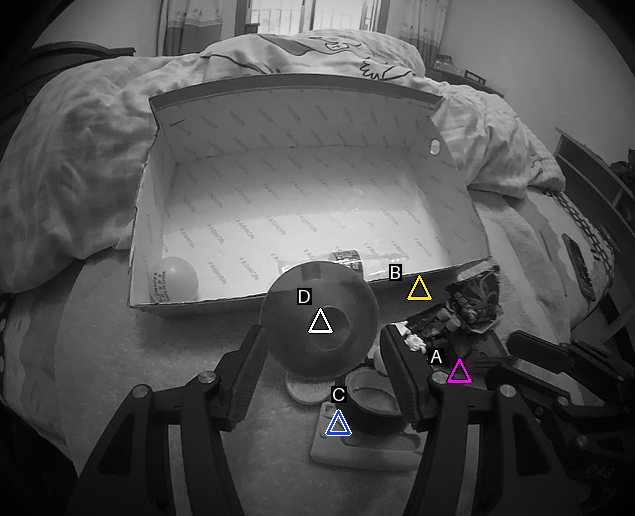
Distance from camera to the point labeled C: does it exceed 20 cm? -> no
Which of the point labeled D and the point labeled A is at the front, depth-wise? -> I'd say the point labeled D.
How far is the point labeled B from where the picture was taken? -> Its depth is about 20.6 cm.
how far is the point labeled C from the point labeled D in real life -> Estimated: 6.1 cm.
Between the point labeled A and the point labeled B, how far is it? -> 8.3 cm
